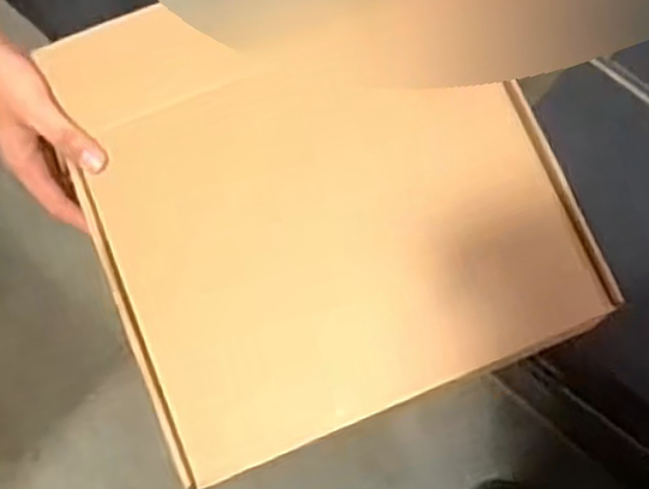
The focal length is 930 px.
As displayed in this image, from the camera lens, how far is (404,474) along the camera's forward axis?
147.8 cm

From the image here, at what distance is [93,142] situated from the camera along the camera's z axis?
700 millimetres

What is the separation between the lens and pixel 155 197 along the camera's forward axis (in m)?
0.711

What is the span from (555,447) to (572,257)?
92.6 centimetres

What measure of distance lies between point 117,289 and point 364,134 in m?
0.220

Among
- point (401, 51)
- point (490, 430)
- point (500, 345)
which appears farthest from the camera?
point (490, 430)

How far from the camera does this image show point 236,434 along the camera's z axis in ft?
2.124

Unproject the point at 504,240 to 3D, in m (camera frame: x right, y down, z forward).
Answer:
(0.134, -0.003, 0.683)

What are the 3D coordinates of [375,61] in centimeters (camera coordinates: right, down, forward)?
(4.2, -14.7, 74.8)

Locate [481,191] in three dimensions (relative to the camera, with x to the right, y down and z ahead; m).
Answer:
(0.119, -0.040, 0.696)

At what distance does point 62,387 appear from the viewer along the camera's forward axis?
1.799m

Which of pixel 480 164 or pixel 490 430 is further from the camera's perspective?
pixel 490 430

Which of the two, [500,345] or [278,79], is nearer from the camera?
[500,345]

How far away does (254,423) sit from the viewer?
65.2cm

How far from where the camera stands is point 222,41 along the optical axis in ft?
2.503

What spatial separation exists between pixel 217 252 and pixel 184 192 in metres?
0.053

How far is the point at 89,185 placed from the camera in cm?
69.2

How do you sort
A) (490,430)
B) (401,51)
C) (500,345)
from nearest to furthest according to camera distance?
(500,345), (401,51), (490,430)

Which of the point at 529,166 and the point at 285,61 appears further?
the point at 285,61

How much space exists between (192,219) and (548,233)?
10.42 inches

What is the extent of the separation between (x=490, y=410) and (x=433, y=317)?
0.909 meters

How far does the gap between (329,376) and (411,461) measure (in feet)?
2.989

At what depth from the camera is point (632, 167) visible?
1009mm
